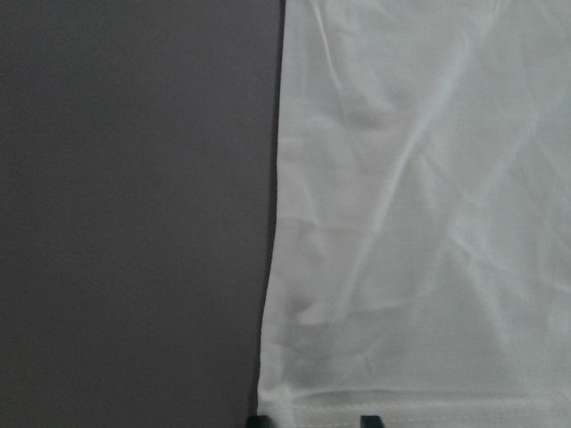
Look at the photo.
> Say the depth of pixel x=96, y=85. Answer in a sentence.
From the lens, pixel x=96, y=85 is about 15.6 cm away.
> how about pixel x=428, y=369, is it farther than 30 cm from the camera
no
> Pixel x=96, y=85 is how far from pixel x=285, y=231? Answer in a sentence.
Pixel x=285, y=231 and pixel x=96, y=85 sit about 9.0 cm from each other.
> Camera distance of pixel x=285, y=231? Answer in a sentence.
In this image, the depth of pixel x=285, y=231 is roughly 16.4 cm.
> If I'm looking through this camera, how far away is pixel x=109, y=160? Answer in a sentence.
Along the camera's viewing axis, pixel x=109, y=160 is 15.5 cm out.
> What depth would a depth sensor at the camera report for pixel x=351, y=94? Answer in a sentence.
Pixel x=351, y=94 lies at roughly 17.2 cm from the camera.
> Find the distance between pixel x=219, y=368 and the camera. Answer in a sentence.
Pixel x=219, y=368 lies at roughly 15.6 cm from the camera.
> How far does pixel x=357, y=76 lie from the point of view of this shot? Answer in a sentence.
The distance from the camera to pixel x=357, y=76 is 17.3 cm.
